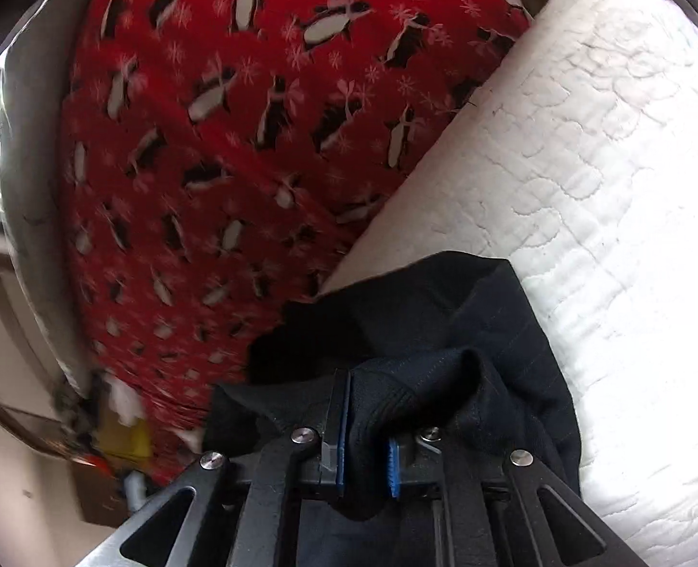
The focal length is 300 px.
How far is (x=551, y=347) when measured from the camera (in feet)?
0.377

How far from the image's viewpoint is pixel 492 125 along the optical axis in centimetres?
16.9

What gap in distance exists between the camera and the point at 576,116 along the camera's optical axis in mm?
112

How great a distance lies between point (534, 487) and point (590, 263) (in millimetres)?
106

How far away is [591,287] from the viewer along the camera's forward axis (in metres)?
0.101

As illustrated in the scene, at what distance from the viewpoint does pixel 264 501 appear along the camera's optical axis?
51 millimetres

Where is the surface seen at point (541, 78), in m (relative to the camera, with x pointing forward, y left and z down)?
(0.132, -0.128, -0.143)

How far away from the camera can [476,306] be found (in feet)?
0.427

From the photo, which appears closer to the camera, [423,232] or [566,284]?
[566,284]

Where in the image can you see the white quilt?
[594, 187]

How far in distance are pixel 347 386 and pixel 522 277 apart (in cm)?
10.7

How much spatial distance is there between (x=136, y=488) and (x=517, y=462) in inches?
17.23

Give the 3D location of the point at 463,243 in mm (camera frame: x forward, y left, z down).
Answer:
(177, -73, -26)

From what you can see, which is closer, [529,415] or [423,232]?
[529,415]

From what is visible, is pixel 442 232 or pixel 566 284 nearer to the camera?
pixel 566 284

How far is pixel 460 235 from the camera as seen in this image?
180 mm

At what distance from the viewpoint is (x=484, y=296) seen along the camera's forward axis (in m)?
0.129

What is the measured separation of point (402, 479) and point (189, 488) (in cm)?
5.6
